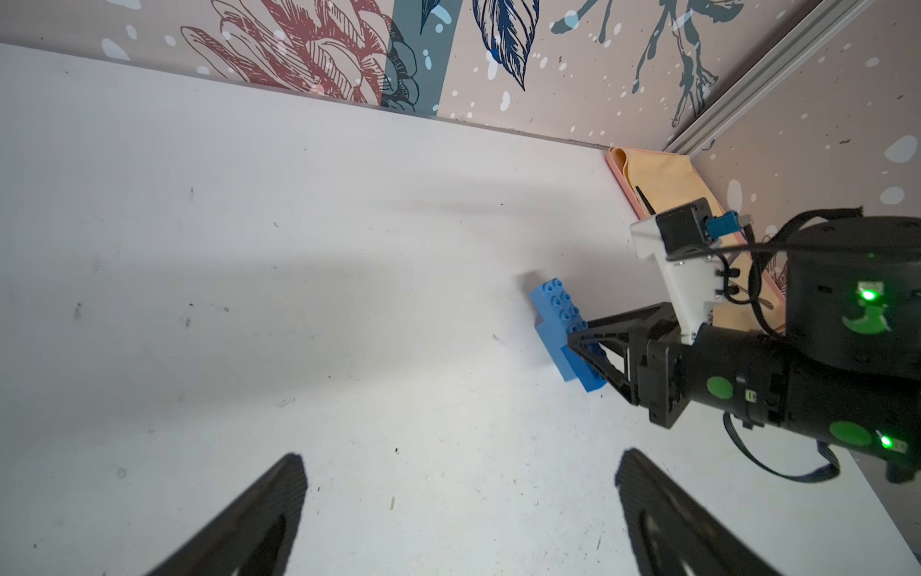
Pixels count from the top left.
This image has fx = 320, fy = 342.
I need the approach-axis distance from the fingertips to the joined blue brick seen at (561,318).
21.4 cm.
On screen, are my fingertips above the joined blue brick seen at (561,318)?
No.
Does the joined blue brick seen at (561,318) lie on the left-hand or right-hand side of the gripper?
Right.
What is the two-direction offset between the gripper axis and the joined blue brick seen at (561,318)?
Right: 10.4 cm and down: 9.1 cm.
